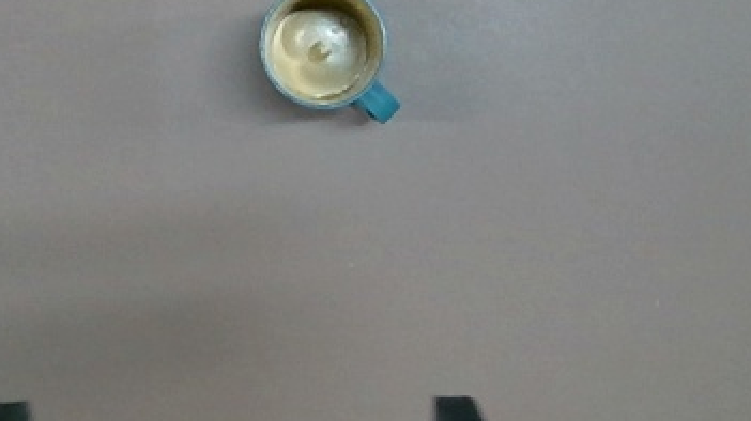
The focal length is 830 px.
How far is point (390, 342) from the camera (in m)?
0.63
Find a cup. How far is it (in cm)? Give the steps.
Location: (322, 41)
Opposite edges: (264, 66), (386, 44)
Size in the image = √((386 − 264)² + (66 − 44)²) = 124 px
True size ≈ 8.8 cm
Depth = focal length × true size ÷ size in the image = 830 × 8.8 ÷ 124 = 58.9 cm
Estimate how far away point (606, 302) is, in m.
0.62
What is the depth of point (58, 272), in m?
0.63
